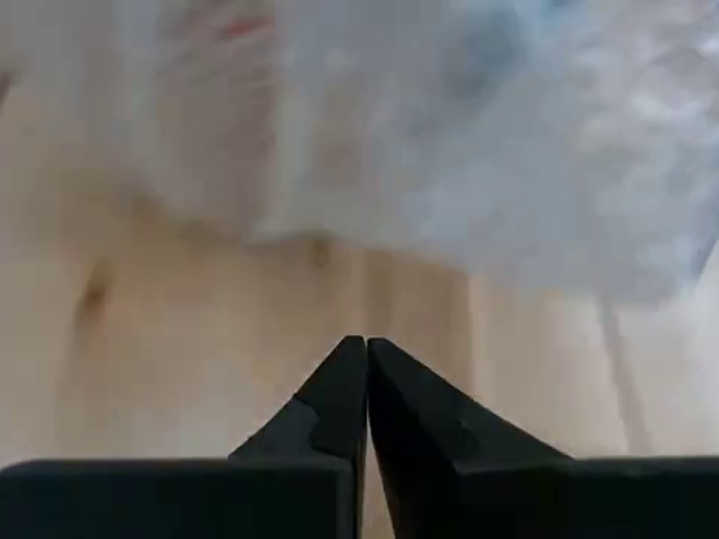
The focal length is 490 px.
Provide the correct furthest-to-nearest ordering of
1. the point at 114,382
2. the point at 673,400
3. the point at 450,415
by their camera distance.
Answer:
the point at 673,400, the point at 114,382, the point at 450,415

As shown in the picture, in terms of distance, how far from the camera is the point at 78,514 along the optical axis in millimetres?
34

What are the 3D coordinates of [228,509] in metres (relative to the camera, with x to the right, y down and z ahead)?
(-0.010, 0.017, 0.034)

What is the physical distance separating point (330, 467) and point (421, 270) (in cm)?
14.3

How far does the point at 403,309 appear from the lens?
0.166m

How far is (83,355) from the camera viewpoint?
135 millimetres

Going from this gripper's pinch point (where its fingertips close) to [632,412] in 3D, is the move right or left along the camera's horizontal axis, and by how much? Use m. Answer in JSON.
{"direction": "right", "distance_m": 0.091}

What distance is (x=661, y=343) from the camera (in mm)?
191

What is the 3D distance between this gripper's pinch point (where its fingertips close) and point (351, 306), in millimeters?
54

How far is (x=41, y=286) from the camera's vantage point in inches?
5.58

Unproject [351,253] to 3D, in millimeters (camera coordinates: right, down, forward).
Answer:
(-3, -5, 171)

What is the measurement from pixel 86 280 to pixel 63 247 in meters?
0.015

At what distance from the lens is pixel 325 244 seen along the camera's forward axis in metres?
0.171

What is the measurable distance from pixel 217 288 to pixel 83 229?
4.9cm

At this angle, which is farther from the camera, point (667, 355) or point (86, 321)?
point (667, 355)

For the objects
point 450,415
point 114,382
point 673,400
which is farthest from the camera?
point 673,400

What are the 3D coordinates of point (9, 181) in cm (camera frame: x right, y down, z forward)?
(-11.9, -3.0, 15.7)

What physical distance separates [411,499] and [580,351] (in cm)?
12.9

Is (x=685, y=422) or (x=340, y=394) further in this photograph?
(x=685, y=422)

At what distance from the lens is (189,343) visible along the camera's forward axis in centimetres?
14.4

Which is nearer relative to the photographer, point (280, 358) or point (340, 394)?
point (340, 394)

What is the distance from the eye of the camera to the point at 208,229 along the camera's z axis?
16.5 centimetres

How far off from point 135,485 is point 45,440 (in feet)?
0.376

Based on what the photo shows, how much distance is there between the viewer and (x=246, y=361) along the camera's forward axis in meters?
0.146

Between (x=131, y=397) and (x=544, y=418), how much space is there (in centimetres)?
12.9

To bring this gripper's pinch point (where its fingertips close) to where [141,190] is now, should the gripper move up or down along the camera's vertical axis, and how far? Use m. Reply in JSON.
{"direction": "up", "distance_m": 0.048}

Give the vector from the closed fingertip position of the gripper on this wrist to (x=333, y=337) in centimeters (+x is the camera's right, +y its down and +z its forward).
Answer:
(-1.2, 0.2, 4.7)
